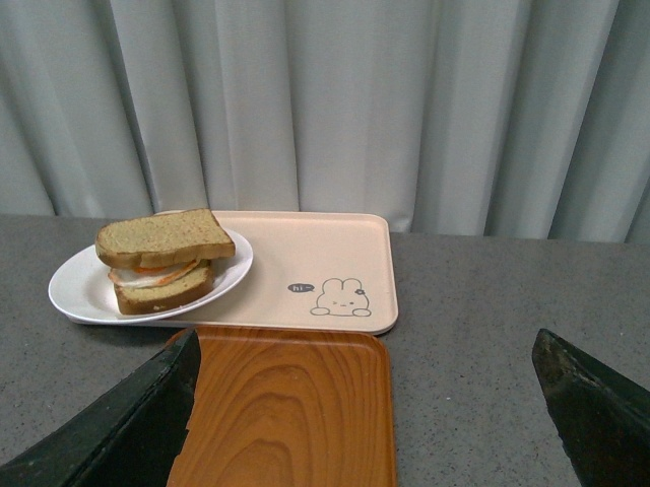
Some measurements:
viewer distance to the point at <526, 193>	0.60m
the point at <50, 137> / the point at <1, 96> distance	0.08m
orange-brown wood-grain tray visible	yes
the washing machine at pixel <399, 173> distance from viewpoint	not in view
